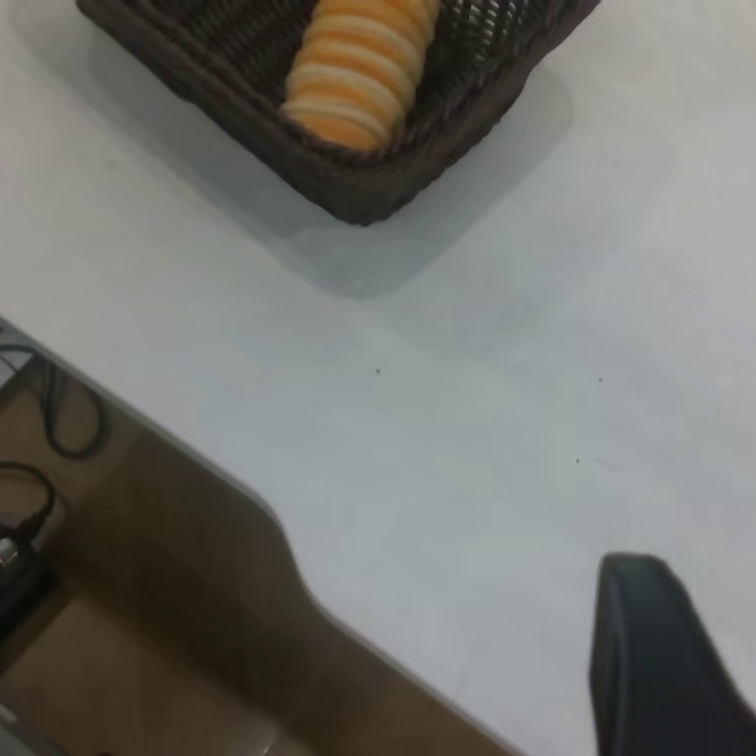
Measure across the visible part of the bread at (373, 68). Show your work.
True size ≈ 6.3 cm
Endpoints: (301, 46), (420, 83)
Size in the image = sqrt((420 - 301)^2 + (83 - 46)^2) = 125 px
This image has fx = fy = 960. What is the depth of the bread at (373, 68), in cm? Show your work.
Depth = focal length * true size / size in the image = 960 * 6.3 / 125 = 48.4 cm
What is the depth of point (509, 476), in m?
0.446
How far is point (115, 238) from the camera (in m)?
0.495
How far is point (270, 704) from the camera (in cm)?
118.7
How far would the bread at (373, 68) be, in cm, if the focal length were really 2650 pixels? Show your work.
Depth = focal length * true size / size in the image = 2650 * 6.3 / 125 = 133.6 cm
